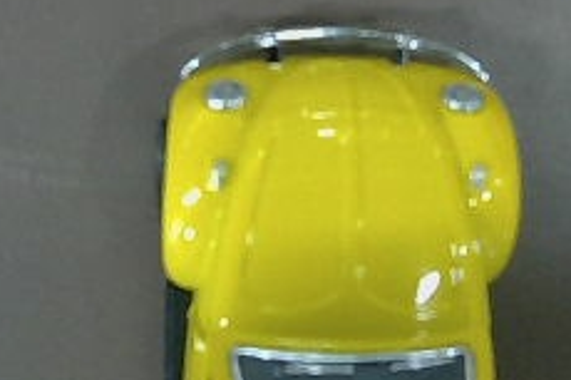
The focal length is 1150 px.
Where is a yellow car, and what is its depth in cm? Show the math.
Location: (341, 190)
Opposite edges: (184, 351), (490, 351)
Size in pixels = 490 - 184 = 306 px
Physical size ≈ 3.8 cm
Distance from the camera = focal length × physical size / size in pixels = 1150 × 3.8 / 306 = 14.3 cm
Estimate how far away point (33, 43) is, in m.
0.167
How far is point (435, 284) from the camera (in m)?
0.143
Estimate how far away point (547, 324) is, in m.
0.174
